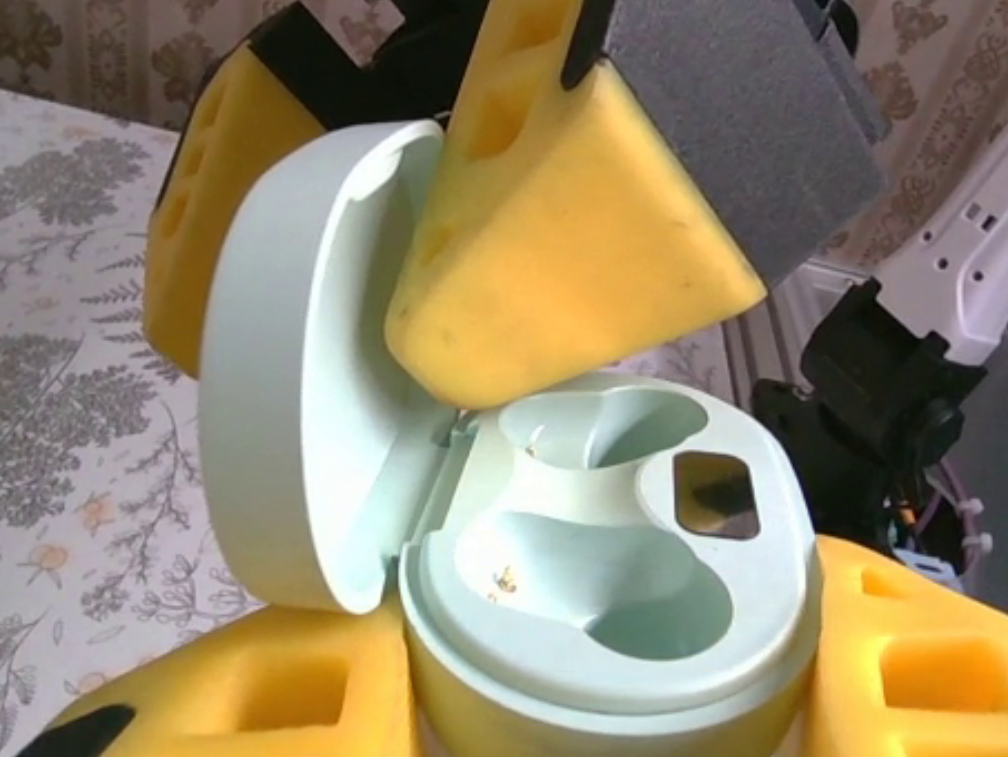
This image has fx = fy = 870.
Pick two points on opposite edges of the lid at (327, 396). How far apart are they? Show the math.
True span ≈ 4.3 cm
Edge pixels: (327, 134), (327, 608)
Span in the image = 608 - 134 = 474 px
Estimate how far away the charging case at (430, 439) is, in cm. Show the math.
True span ≈ 5.9 cm
Edge pixels: (224, 249), (770, 753)
Span in the image = √((770 - 224)² + (753 - 249)²) = 743 px
Distance = focal length × true span / span in the image = 870 × 5.9 / 743 = 6.9 cm
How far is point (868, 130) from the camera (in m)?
0.128
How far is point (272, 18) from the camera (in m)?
0.179
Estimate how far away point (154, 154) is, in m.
0.657
